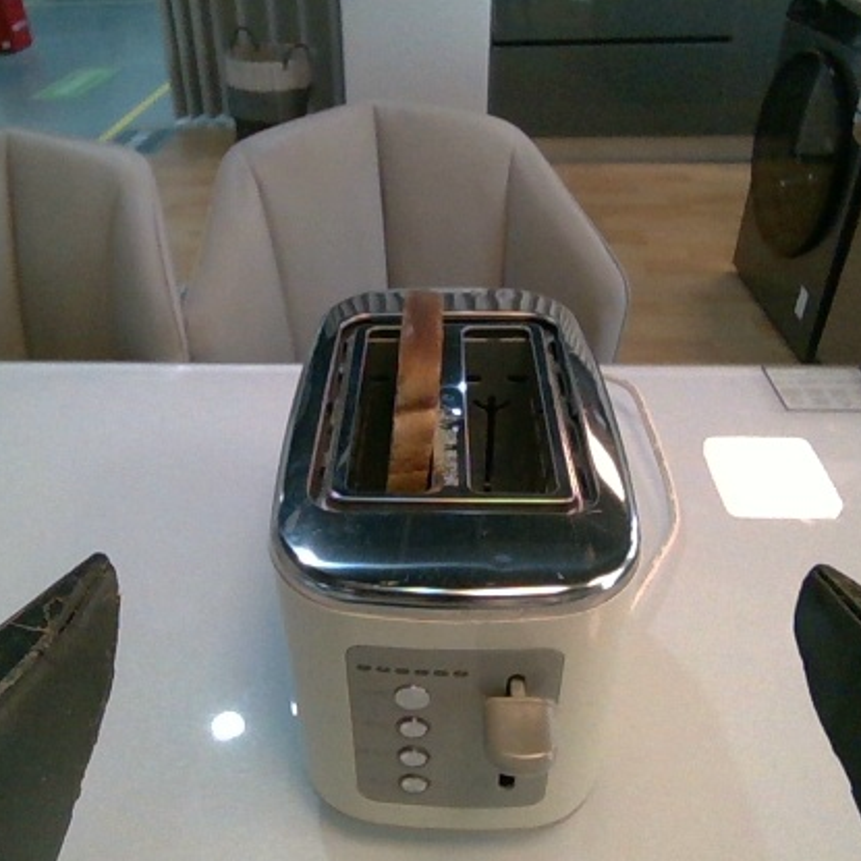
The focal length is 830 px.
**Question:** Give the depth of the bread relative to the camera. I need it in mm.
**Answer:** 365 mm

**Question:** If I'm looking through this camera, how far away is the toaster? I need it in mm.
**Answer:** 304 mm

**Question:** To pick up the raised lever, how wide is it across? I need it in mm.
**Answer:** 25 mm

**Question:** If I'm looking through this camera, how far away is the raised lever? I need it in mm.
**Answer:** 328 mm

